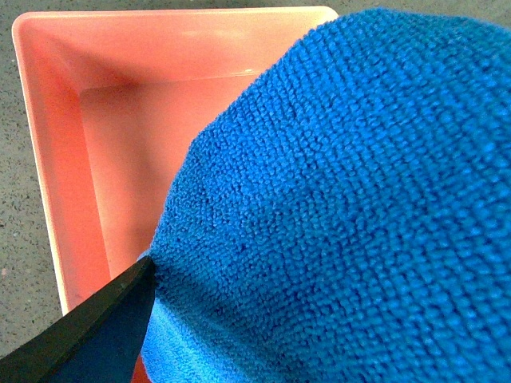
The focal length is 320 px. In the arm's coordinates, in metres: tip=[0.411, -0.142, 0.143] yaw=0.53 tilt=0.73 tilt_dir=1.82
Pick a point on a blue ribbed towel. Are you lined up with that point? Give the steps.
Blue ribbed towel: pixel (342, 200)
Spot straight below the gripper: (280, 266)
Offset right in the image ≈ 0.000 m
Offset up in the image ≈ 0.015 m
Image right, in the arm's axes = (cos(yaw), sin(yaw)) = (cos(0.53), sin(0.53)) = (0.863, 0.506)
Image up, in the arm's axes = (-sin(yaw), cos(yaw)) = (-0.506, 0.863)
Move = offset right * image right + offset up * image up = 0.000 * (0.863, 0.506) + 0.015 * (-0.506, 0.863) = (-0.008, 0.013) m
Goal = tip + move = (0.411, -0.142) + (-0.008, 0.013) = (0.403, -0.129) m
Length of the move = sqrt((-0.008)^2 + 0.013^2) = 0.015 m
Lined up (within 0.02 m)? 0.015 < 0.02, so yes
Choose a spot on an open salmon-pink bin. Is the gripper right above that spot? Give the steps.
Open salmon-pink bin: pixel (104, 152)
Spot straight below the gripper: (280, 266)
Offset right in the image ≈ -0.102 m
Offset up in the image ≈ 0.095 m
Image right, in the arm's axes = (cos(yaw), sin(yaw)) = (cos(0.53), sin(0.53)) = (0.863, 0.506)
Image up, in the arm's axes = (-sin(yaw), cos(yaw)) = (-0.506, 0.863)
Move = offset right * image right + offset up * image up = -0.102 * (0.863, 0.506) + 0.095 * (-0.506, 0.863) = (-0.136, 0.030) m
Goal = tip + move = (0.411, -0.142) + (-0.136, 0.030) = (0.275, -0.112) m
Length of the move = sqrt((-0.136)^2 + 0.030^2) = 0.139 m
Lined up (within 0.02 m)? 0.139 >= 0.02, so no
